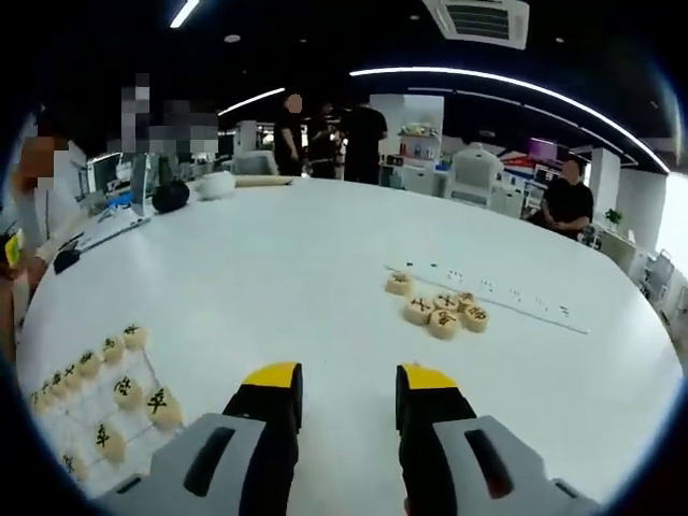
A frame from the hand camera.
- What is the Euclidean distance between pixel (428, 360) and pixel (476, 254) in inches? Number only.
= 10
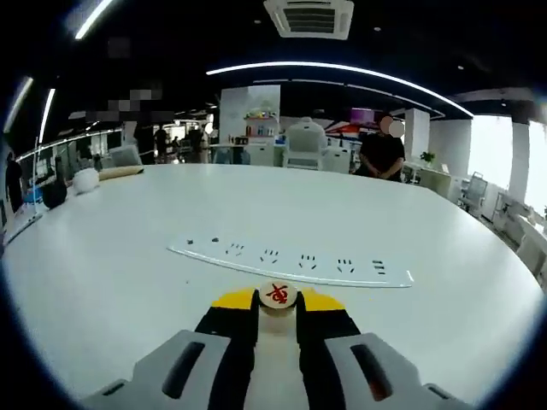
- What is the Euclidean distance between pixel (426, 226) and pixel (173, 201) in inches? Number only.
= 21
